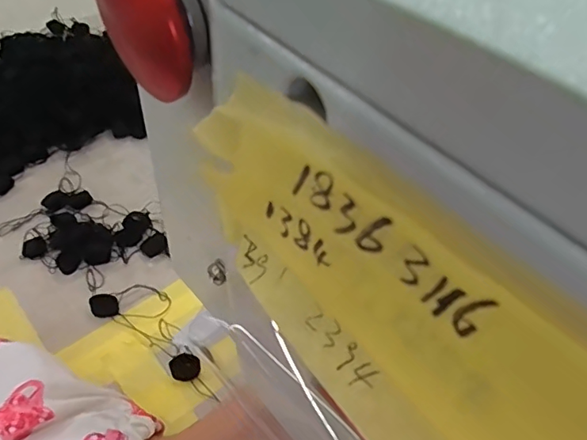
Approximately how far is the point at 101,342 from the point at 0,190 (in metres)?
0.161

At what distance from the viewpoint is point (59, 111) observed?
16.07 inches

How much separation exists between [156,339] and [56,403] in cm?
7.7

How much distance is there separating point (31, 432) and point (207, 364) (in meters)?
0.097

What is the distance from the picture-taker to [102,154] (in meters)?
0.405

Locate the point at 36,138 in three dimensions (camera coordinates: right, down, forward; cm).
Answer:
(-20.2, -6.3, 39.4)

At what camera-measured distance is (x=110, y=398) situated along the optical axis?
0.236 m

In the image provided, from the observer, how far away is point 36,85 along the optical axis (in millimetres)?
409

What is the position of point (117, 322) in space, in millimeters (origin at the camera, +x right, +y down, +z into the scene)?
(-105, 61, 301)

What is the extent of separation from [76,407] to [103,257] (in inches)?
4.86

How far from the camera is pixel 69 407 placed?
0.223m

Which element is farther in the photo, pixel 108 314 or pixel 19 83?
pixel 19 83

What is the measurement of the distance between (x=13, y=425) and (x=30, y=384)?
0.72 inches

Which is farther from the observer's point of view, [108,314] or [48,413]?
[108,314]

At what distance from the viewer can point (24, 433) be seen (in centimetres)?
21.0

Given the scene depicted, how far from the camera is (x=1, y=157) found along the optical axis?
37.7 centimetres

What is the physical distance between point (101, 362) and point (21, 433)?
7.5 cm

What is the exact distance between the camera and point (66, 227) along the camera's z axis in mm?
340

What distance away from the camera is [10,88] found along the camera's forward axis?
405 mm

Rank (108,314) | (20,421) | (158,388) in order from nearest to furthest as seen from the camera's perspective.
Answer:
1. (20,421)
2. (158,388)
3. (108,314)

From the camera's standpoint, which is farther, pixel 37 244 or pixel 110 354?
pixel 37 244

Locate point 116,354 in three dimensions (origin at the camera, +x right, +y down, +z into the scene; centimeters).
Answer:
(-10.0, 7.6, 28.5)

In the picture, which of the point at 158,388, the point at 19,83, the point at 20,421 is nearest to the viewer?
the point at 20,421
